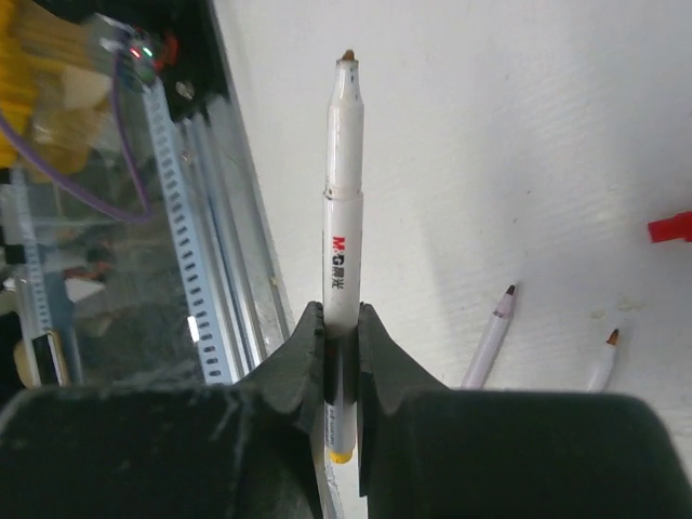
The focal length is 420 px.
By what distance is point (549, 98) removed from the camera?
0.648 ft

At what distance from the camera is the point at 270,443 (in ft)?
0.157

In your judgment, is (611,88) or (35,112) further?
(35,112)

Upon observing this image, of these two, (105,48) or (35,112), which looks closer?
(105,48)

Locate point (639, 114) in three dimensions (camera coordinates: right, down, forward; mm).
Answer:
(125, -63, 178)

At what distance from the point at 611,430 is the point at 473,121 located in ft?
0.692

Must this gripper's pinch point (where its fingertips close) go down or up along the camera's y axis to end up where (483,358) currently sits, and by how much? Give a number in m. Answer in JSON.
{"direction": "down", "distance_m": 0.033}

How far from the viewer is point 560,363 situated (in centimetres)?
20.4

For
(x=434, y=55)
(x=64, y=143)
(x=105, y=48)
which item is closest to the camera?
(x=434, y=55)

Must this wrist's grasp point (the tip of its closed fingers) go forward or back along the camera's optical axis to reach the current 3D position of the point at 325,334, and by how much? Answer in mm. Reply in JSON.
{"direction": "back", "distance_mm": 28}

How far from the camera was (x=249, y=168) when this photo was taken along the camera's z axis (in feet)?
1.059

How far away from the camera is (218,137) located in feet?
1.122

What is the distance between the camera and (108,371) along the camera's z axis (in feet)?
1.605

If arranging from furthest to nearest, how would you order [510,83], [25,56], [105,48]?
[25,56], [105,48], [510,83]

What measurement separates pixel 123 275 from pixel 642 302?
461mm

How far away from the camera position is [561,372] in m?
0.204

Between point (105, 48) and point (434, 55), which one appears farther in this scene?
point (105, 48)

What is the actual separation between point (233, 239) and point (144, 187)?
0.145 m

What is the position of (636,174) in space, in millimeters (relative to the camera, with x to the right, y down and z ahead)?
(125, -38, 180)

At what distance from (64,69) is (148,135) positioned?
209 mm

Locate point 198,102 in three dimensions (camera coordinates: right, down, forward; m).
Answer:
(-0.123, -0.132, 0.344)

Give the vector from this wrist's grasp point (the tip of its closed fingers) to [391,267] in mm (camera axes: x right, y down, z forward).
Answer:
(28, -15, 105)

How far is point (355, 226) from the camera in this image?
109mm

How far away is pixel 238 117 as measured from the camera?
12.79 inches

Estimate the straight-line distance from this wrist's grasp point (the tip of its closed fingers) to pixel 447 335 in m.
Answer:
0.107

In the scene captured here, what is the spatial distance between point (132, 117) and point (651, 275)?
450 millimetres

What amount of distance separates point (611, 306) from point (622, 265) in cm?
1.9
